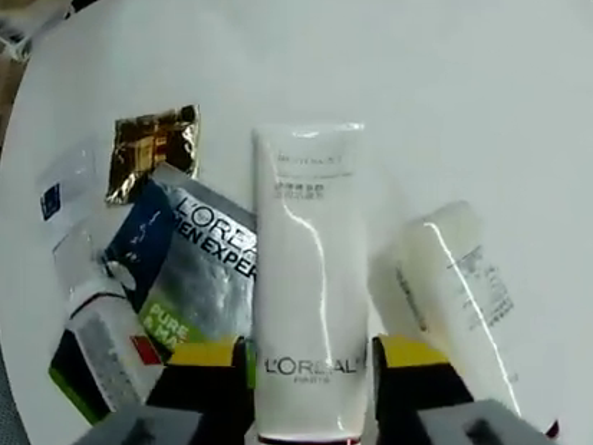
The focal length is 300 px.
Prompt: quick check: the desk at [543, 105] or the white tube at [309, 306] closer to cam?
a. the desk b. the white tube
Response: b

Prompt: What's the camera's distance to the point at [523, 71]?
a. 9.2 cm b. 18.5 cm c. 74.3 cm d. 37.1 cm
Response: b

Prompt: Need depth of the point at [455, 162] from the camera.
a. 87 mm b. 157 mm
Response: b

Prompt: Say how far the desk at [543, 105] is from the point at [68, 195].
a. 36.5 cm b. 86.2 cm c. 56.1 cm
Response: a

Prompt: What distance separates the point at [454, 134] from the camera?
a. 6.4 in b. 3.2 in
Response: a

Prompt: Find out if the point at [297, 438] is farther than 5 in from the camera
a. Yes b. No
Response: b

